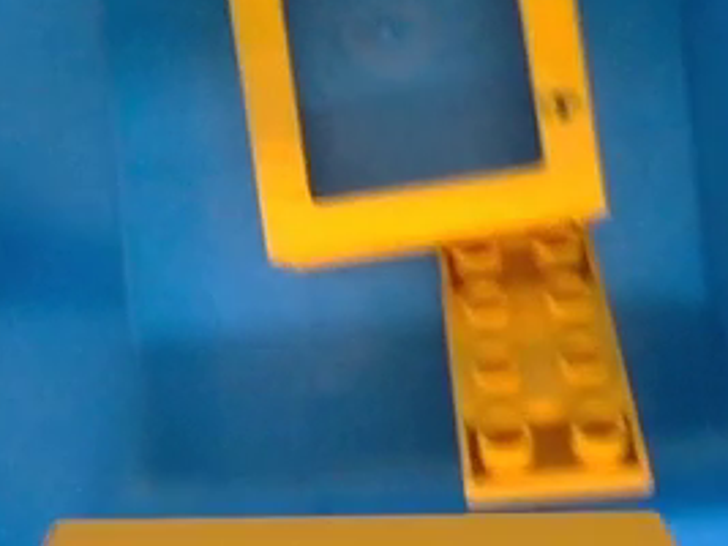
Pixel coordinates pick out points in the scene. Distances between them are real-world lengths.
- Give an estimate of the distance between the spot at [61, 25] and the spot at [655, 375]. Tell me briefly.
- Estimated: 5.5in.
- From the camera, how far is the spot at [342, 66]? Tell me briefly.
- Its depth is about 9.2in.
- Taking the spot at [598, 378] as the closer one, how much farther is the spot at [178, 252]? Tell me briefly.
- Approximately 1.7in.
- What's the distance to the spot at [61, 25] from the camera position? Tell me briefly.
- It's roughly 8.2in from the lens.
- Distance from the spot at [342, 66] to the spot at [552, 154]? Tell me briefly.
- Roughly 2.2in in a straight line.
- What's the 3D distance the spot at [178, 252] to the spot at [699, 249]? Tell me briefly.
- It's about 4.4in.
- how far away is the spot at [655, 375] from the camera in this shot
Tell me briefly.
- 8.9in or so.
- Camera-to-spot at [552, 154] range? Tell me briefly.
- Close to 7.8in.
